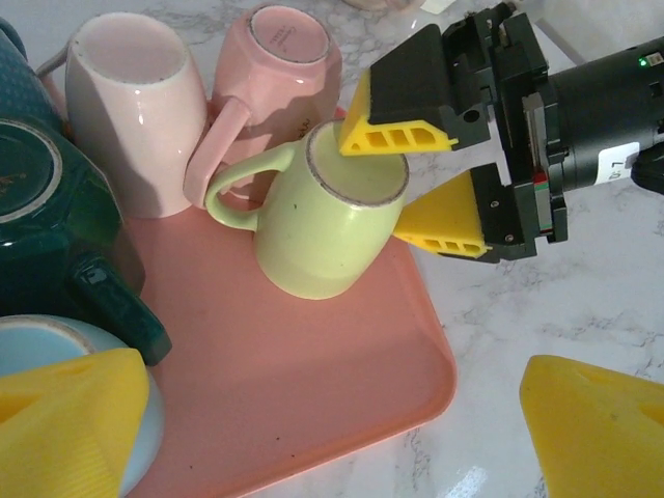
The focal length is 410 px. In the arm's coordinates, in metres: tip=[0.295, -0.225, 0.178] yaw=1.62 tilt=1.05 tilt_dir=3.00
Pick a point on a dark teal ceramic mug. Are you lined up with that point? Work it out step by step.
Dark teal ceramic mug: at (42, 196)
Spot straight below the gripper: (247, 429)
Gap right in the picture ≈ -0.094 m
Gap up in the picture ≈ 0.065 m
Picture right, in the arm's axes = (cos(yaw), sin(yaw)) = (cos(1.62), sin(1.62)) = (-0.049, 0.999)
Picture up, in the arm's axes = (-sin(yaw), cos(yaw)) = (-0.999, -0.049)
Move = gap right × picture right + gap up × picture up = -0.094 × (-0.049, 0.999) + 0.065 × (-0.999, -0.049) = (-0.060, -0.097) m
New position = tip + move = (0.295, -0.225) + (-0.060, -0.097) = (0.235, -0.322) m
Distance to move = √((-0.060)² + (-0.097)²) = 0.114 m
Lined up (within 0.02 m)? 0.114 ≥ 0.02, so no
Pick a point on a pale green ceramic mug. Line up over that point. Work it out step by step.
Pale green ceramic mug: at (322, 233)
Spot straight below the gripper: (247, 429)
Gap right in the picture ≈ 0.022 m
Gap up in the picture ≈ 0.092 m
Picture right, in the arm's axes = (cos(yaw), sin(yaw)) = (cos(1.62), sin(1.62)) = (-0.049, 0.999)
Picture up, in the arm's axes = (-sin(yaw), cos(yaw)) = (-0.999, -0.049)
Move = gap right × picture right + gap up × picture up = 0.022 × (-0.049, 0.999) + 0.092 × (-0.999, -0.049) = (-0.093, 0.017) m
New position = tip + move = (0.295, -0.225) + (-0.093, 0.017) = (0.202, -0.208) m
Distance to move = √((-0.093)² + 0.017²) = 0.095 m
Lined up before moving (within 0.02 m)? 0.095 ≥ 0.02, so no
